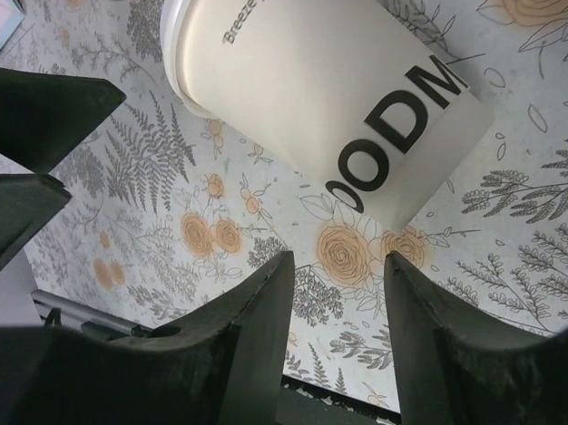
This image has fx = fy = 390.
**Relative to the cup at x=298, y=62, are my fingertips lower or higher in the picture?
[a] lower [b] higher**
a

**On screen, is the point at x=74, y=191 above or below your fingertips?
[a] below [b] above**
b

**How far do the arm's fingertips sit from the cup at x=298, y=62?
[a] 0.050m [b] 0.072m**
b

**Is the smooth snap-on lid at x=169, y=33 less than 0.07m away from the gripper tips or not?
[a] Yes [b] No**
b

